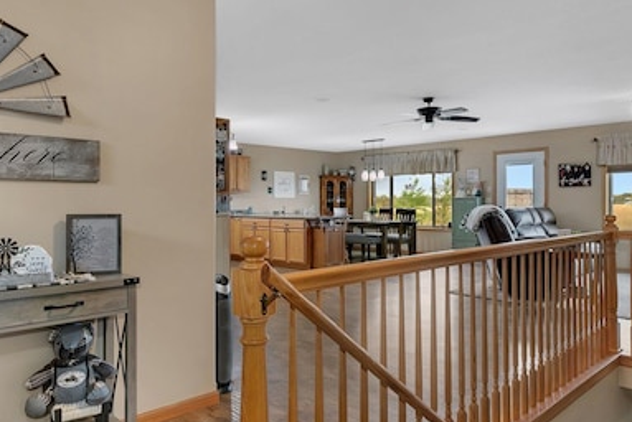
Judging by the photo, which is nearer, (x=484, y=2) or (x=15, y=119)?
(x=15, y=119)

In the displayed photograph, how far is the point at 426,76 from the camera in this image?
500cm

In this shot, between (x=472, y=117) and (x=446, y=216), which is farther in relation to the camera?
(x=446, y=216)

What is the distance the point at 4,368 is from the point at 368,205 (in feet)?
32.1

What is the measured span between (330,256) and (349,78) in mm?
3671

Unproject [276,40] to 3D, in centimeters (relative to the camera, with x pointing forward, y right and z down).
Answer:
(394, -32, -138)

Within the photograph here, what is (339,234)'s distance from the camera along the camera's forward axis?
26.9 ft

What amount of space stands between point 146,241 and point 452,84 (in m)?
3.98

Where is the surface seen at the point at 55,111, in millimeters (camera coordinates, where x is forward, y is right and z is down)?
(2240, -1176, -454)

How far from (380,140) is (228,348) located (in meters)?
7.65

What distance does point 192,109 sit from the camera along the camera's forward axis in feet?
8.94

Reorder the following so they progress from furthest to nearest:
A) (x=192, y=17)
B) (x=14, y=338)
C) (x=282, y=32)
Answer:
(x=282, y=32) > (x=192, y=17) > (x=14, y=338)

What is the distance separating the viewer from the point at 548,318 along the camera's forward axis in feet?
8.85

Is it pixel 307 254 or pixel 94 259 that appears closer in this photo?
pixel 94 259

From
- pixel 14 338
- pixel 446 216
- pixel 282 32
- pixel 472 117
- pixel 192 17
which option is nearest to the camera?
pixel 14 338

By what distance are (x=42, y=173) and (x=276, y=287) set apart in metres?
1.47

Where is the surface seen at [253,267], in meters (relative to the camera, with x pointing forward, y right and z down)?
(1.31, -0.17, 0.15)

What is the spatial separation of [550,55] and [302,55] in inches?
86.2

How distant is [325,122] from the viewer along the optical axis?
7.82m

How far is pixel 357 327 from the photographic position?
177 inches

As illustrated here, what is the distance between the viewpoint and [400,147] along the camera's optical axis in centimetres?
1083

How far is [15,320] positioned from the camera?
1920mm

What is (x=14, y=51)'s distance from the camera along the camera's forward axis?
2135mm
